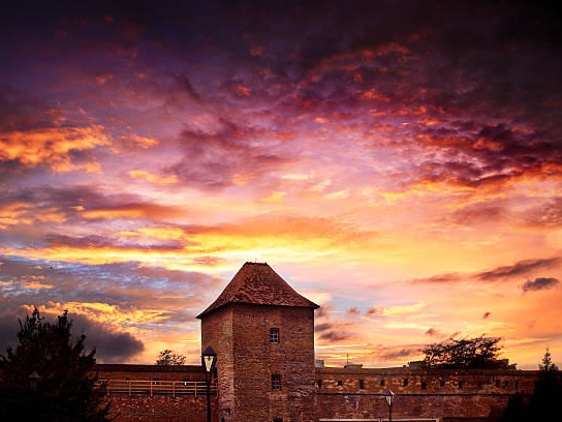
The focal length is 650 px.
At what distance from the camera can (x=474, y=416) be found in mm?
44908

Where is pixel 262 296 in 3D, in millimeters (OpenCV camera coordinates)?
(-1134, 5352, 40610)

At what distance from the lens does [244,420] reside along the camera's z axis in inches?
1469

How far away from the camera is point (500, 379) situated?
46.1m

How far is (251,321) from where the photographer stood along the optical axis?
1553 inches

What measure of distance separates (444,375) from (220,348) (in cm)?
1594

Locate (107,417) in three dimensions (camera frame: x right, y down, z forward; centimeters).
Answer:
(-919, 1096, 3433)

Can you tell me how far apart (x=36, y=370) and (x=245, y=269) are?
21.7m

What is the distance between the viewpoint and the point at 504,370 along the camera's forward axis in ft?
152

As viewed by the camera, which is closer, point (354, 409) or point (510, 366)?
point (354, 409)

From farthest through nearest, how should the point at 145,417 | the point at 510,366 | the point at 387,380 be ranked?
the point at 510,366 → the point at 387,380 → the point at 145,417

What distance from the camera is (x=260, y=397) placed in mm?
38138

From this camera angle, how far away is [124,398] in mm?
35718

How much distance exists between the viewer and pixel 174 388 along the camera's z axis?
37348mm

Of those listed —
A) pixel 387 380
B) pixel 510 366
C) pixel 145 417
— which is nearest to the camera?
pixel 145 417

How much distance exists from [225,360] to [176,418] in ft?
15.1

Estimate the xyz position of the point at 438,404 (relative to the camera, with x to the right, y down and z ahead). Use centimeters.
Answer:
(1071, 1319, 4431)

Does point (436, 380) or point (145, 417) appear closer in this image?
point (145, 417)

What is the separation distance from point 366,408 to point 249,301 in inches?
424

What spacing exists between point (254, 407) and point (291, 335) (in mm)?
4971

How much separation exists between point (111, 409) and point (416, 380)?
20561mm

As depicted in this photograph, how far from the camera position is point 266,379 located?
38.8 meters
